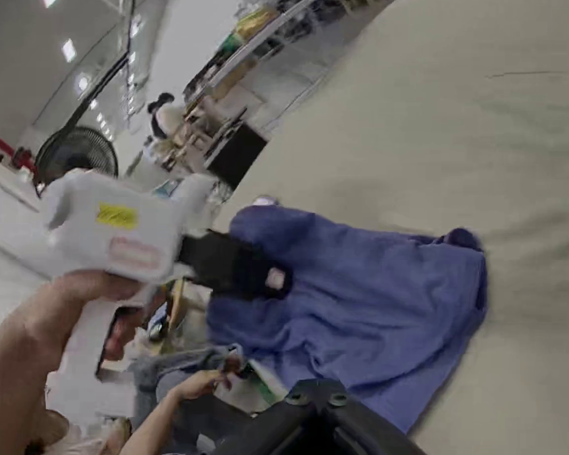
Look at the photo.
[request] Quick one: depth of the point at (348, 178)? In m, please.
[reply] 0.432 m
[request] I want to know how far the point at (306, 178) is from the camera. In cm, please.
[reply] 52.8 cm
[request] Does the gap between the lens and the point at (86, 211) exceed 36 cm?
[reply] no
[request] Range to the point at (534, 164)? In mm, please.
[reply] 211 mm
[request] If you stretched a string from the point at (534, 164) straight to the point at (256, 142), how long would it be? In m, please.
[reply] 1.630 m
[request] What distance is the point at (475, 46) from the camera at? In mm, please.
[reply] 390 mm
